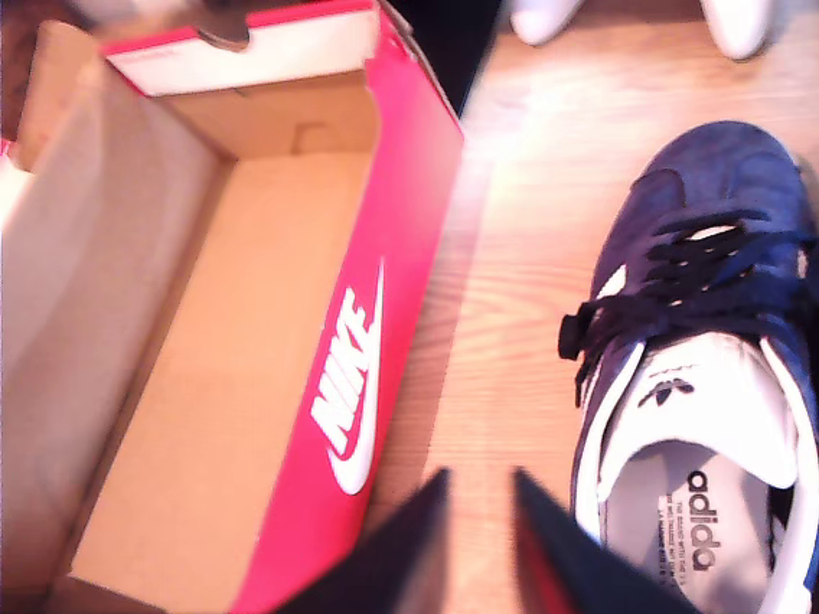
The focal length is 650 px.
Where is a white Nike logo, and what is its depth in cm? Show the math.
Position in the image: (335, 404)
Opposite edges: (340, 484), (352, 290)
Size in the image = √((352 − 340)² + (484 − 290)²) = 194 px
True size ≈ 9.3 cm
Depth = focal length × true size ÷ size in the image = 650 × 9.3 ÷ 194 = 31.2 cm
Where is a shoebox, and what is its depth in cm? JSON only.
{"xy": [222, 229], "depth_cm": 47.5}
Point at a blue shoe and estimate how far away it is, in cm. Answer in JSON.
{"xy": [700, 482], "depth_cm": 28.5}
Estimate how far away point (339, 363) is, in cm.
30.3
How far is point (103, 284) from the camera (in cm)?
41.3
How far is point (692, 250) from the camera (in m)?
0.264
